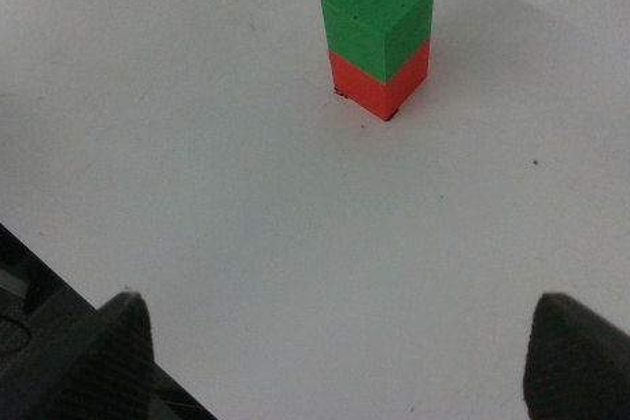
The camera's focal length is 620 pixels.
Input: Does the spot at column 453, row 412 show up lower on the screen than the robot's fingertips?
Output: Yes.
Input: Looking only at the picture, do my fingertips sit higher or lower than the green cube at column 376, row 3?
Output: The fingertips are lower in the picture.
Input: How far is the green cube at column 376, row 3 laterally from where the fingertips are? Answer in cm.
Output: Roughly 4 centimeters right.
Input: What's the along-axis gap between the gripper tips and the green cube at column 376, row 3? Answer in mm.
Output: 290 millimeters.
